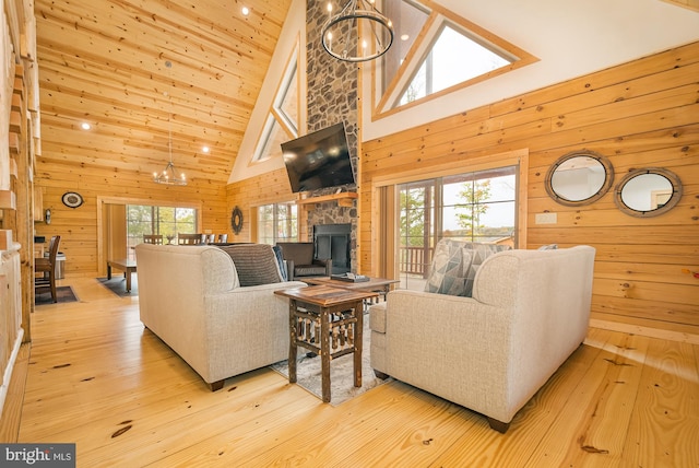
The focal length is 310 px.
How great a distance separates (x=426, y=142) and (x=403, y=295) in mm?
3064

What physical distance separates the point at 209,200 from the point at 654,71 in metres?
8.80

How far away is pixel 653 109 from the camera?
2.70 m

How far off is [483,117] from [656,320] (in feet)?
8.48

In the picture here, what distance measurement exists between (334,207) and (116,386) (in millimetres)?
4172

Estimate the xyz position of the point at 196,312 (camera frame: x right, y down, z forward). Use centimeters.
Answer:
(-91, 46, 187)

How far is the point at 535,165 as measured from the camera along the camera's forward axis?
11.0ft

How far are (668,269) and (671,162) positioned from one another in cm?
90

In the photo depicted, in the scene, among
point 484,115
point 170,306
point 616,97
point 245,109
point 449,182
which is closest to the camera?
point 170,306

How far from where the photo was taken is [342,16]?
252cm

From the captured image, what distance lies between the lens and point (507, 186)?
3.98m

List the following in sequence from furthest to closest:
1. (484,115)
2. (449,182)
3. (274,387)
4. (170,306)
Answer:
(449,182), (484,115), (170,306), (274,387)

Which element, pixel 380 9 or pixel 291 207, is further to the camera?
pixel 291 207

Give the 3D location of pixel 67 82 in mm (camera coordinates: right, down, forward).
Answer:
(-4817, -2581, 5371)

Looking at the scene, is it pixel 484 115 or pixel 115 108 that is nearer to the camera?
pixel 484 115

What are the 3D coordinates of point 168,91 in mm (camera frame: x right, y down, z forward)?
(-3539, -2791, 6164)

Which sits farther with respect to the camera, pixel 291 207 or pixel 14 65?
pixel 291 207

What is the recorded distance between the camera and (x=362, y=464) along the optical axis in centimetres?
126

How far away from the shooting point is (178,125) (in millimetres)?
6840

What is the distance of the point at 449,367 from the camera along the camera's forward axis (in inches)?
62.1

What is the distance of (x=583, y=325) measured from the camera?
8.09 feet

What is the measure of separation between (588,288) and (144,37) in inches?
281

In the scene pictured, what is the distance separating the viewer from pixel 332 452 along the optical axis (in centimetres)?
133
